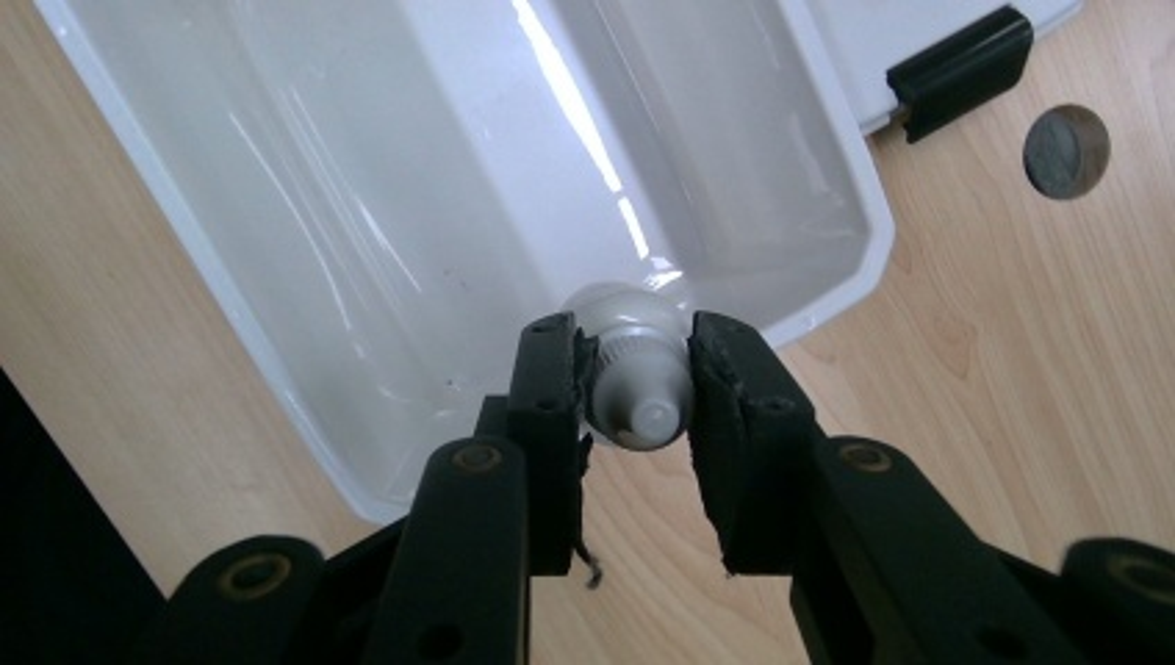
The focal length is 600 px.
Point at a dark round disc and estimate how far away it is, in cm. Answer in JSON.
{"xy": [1062, 151], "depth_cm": 31.6}
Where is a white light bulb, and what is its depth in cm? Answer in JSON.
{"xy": [630, 364], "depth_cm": 10.1}
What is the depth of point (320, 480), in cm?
29.1
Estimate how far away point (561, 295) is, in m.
0.292
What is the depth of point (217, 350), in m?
0.279
